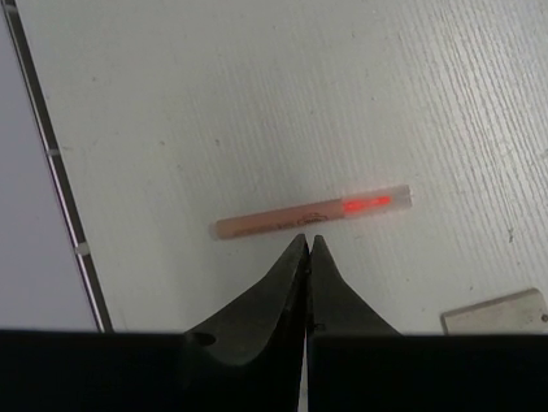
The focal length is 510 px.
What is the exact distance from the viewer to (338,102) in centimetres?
29.0

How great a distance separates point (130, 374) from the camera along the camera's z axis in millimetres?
34

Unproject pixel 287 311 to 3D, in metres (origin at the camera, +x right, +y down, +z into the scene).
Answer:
(0.003, 0.019, 0.094)

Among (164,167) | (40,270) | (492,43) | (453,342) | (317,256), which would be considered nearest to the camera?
(453,342)

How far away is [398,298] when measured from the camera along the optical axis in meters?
0.288

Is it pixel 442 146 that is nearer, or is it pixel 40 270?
pixel 442 146

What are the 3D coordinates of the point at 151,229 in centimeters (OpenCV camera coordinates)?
(-7.4, 1.4, 32.3)

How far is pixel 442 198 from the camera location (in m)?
0.278

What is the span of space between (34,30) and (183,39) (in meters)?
0.101

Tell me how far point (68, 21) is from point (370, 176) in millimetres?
213

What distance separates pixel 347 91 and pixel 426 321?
0.457 feet

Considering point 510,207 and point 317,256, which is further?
point 510,207

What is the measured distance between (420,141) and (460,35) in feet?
0.205

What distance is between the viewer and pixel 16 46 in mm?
338

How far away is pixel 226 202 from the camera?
310 mm

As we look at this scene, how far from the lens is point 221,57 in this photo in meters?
0.306

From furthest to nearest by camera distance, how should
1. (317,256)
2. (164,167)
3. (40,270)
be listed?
1. (40,270)
2. (164,167)
3. (317,256)

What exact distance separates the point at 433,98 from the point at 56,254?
0.251m

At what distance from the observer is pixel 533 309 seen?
26.0cm

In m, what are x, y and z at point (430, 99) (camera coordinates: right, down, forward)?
(0.088, -0.060, 0.277)

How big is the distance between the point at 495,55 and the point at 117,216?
24.4cm

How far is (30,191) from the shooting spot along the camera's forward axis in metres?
0.340

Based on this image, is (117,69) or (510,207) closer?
(510,207)
